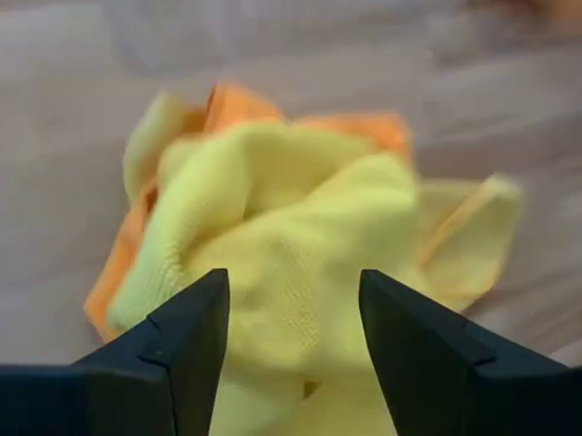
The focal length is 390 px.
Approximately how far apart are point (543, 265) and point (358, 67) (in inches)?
8.05

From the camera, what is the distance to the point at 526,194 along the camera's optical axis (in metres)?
0.313

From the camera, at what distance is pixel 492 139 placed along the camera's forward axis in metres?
0.310

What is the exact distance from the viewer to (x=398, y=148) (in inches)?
9.28

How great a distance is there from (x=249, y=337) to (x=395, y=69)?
0.747 feet

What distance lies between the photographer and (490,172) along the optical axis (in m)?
0.305

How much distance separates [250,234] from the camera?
16.2 cm

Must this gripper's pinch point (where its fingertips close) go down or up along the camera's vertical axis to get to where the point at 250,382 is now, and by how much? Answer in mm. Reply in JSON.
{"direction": "down", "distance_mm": 48}

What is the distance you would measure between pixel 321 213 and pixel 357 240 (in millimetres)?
21

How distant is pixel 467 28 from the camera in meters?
0.317

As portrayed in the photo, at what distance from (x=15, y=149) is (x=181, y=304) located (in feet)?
0.640

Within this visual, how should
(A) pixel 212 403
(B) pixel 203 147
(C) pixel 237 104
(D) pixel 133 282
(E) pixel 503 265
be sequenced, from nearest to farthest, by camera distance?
(A) pixel 212 403 → (D) pixel 133 282 → (B) pixel 203 147 → (C) pixel 237 104 → (E) pixel 503 265

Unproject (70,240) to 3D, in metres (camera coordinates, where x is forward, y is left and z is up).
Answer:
(0.213, 0.124, -0.013)

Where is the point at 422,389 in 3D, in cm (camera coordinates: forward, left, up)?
(7.5, -2.5, -3.2)

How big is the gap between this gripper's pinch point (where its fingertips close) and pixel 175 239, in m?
0.060

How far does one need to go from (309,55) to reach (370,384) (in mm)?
211

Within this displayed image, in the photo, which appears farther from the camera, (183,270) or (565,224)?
(565,224)

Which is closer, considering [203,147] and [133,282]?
[133,282]

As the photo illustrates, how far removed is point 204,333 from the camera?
0.242 ft

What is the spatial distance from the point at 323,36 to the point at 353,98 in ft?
0.159

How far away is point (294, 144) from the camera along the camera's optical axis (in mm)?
188

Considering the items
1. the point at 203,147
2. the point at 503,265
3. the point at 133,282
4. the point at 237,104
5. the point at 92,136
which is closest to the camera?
the point at 133,282

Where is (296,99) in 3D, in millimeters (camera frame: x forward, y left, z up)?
(265, -3, 79)

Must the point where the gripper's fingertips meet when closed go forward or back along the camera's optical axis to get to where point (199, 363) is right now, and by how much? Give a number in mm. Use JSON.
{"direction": "back", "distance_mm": 38}

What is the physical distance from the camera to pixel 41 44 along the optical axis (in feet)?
0.725

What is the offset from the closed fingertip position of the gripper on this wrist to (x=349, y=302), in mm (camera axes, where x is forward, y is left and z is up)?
(67, -24, -17)
